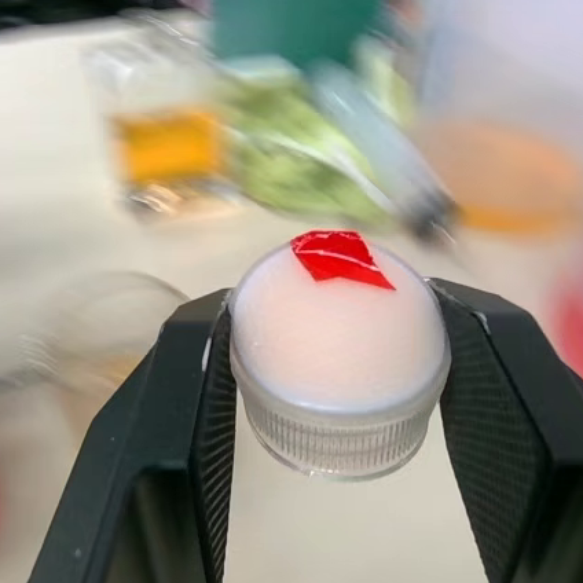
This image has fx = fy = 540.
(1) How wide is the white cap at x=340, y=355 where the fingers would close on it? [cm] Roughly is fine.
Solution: 3
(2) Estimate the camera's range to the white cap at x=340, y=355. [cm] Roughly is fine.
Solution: 8
